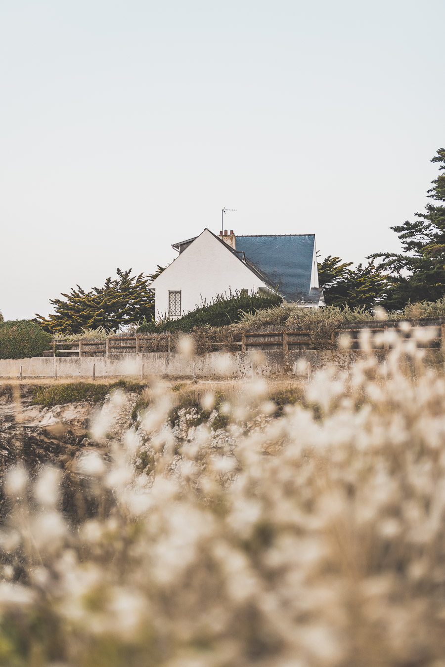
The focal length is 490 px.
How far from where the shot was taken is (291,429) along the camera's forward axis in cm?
645

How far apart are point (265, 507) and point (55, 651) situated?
72.7 inches

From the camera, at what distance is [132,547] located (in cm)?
401

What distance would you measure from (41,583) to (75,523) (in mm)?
9334

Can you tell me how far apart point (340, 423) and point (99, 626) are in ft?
11.2

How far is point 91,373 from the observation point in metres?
21.8

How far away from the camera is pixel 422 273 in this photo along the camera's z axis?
87.9ft

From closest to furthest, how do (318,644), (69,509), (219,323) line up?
(318,644) → (69,509) → (219,323)

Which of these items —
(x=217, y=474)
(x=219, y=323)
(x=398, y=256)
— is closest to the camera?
(x=217, y=474)

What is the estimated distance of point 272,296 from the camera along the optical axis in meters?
24.6

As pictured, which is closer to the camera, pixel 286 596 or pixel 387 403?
pixel 286 596

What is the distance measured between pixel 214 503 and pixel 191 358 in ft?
46.7

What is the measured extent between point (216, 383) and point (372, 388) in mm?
10945

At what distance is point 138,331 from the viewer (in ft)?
83.3

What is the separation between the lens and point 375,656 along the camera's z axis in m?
2.31

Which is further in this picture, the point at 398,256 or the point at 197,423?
the point at 398,256

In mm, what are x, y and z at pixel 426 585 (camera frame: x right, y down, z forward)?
(1232, 1522, 2936)

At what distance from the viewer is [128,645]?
2506mm

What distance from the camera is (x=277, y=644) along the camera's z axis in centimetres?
256

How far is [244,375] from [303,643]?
16475 mm

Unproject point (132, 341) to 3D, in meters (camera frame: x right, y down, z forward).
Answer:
(-4.03, 0.34, 21.84)

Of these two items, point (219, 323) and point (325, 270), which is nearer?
point (219, 323)

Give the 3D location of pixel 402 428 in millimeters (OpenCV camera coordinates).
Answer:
(1823, 958, 4914)
